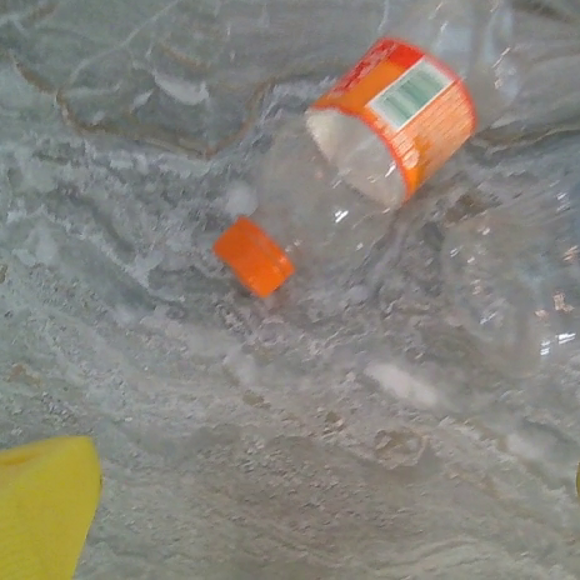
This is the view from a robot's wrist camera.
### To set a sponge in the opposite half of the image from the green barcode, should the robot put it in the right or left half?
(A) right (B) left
(B) left

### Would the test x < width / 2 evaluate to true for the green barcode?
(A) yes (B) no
(B) no

